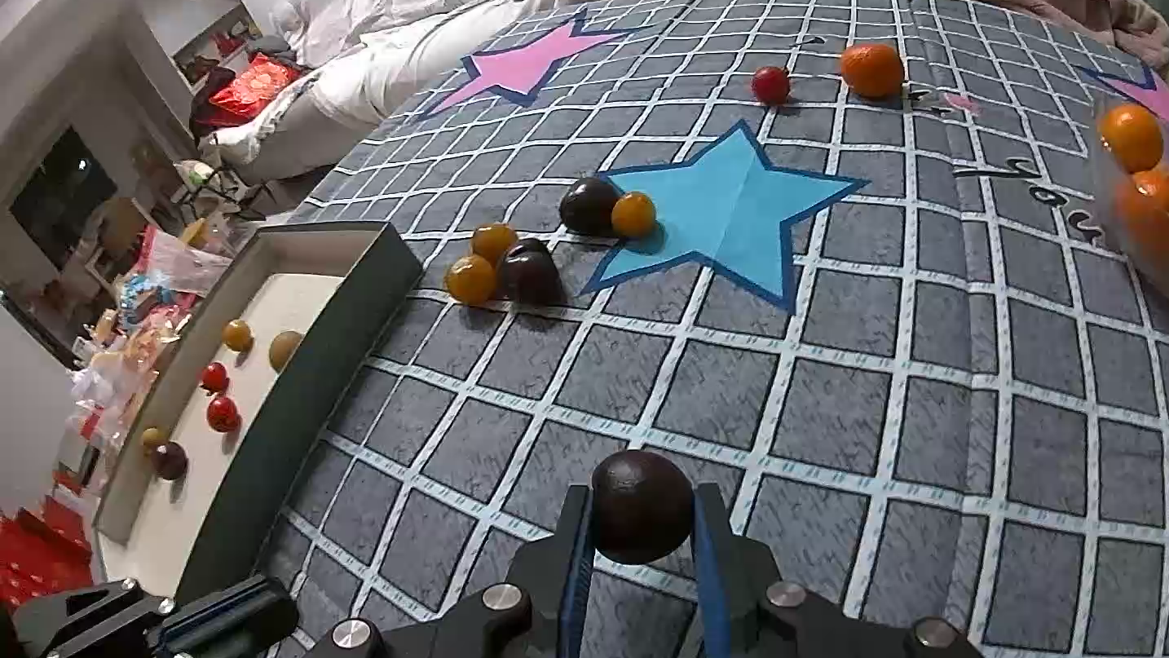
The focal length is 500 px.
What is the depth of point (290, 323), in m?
0.261
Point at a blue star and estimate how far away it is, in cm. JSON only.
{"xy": [725, 210], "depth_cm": 20.9}
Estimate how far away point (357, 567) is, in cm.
16.1
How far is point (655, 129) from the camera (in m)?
0.263
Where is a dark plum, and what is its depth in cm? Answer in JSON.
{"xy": [643, 506], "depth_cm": 10.9}
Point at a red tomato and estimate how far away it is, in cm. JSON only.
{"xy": [771, 85], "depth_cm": 24.0}
